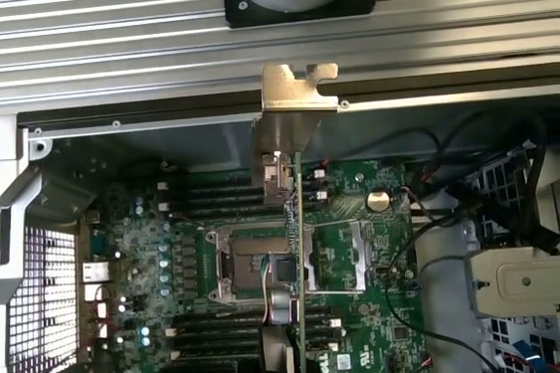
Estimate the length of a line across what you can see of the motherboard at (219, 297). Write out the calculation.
Real span: about 25.5 cm
Edge pixels: (112, 302), (383, 290)
Span in the image = sqrt((383 - 112)^2 + (302 - 290)^2) = 271 px
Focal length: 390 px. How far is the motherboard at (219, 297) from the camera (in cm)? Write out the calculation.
Distance = focal length * real span / span in the image = 390 * 25.5 / 271 = 36.7 cm
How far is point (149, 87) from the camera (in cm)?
42.2
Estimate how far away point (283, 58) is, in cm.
41.6
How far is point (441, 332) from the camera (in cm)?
36.1
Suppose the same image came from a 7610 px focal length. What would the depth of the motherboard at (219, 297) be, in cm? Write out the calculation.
Distance = focal length * real span / span in the image = 7610 * 25.5 / 271 = 716.1 cm
